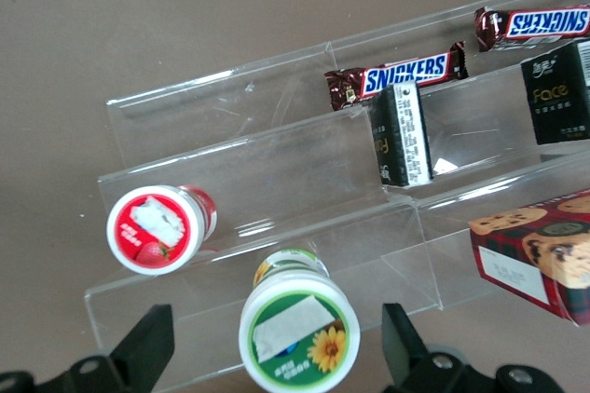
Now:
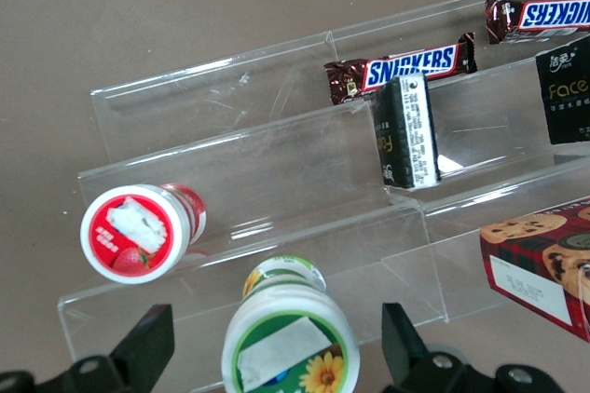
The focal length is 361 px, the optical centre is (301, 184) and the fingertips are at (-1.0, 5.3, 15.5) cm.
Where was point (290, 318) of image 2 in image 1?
[298, 297]
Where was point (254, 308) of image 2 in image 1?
[267, 289]
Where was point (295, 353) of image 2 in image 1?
[303, 328]
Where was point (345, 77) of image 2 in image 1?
[344, 85]
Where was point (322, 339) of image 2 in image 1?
[326, 315]
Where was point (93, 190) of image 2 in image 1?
[113, 192]
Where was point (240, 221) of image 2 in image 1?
[248, 220]
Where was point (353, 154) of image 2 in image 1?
[353, 156]
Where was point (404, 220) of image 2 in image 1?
[400, 215]
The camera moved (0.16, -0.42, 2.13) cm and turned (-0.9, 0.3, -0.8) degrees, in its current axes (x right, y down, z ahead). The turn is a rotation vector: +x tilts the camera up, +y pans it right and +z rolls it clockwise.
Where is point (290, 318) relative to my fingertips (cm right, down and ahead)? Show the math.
Same point in image 1: (298, 297)
Lens distortion: small
Corrected for the turn = (298, 297) rotated by (0.9, -0.3, 0.8) degrees = (295, 291)
Disparity in y = 291 - 318 = -27 px
Pixels from centre = 291 - 184 = 107 px
Depth = (focal length * move down - pixels from centre * move ahead) / disparity = (361 * (-0.42) - 107 * 2.13) / (-27) = (-151.62 - 227.91) / (-27) = -379.53 / (-27) = 14.1 cm
Right of the camera = (x - centre x) * depth / focal length = (290 - 301) * 14.1 / 361 = -0.4 cm
Down from the camera = (y - centre y) * depth / focal length = (318 - 184) * 14.1 / 361 = 5.2 cm
From the fingertips = (right, down, depth) - fingertips = (-0.4, 5.2, 14.1) - (-1.0, 5.3, 15.5) = (0.6, -0.1, -1.4) cm
Between the fingers? yes
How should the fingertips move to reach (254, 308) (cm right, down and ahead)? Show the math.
Same point in image 1: (267, 289)
Lens distortion: small
Corrected for the turn = (267, 289) rotated by (0.9, -0.3, 0.8) degrees = (264, 282)
Disparity in y = 282 - 308 = -26 px
Pixels from centre = 282 - 184 = 98 px
Depth = (focal length * move down - pixels from centre * move ahead) / disparity = (361 * (-0.42) - 98 * 2.13) / (-26) = (-151.62 - 208.74) / (-26) = -360.36 / (-26) = 13.9 cm
Right of the camera = (x - centre x) * depth / focal length = (254 - 301) * 13.9 / 361 = -1.8 cm
Down from the camera = (y - centre y) * depth / focal length = (308 - 184) * 13.9 / 361 = 4.8 cm
From the fingertips = (right, down, depth) - fingertips = (-1.8, 4.8, 13.9) - (-1.0, 5.3, 15.5) = (-0.8, -0.5, -1.6) cm
Between the fingers? yes
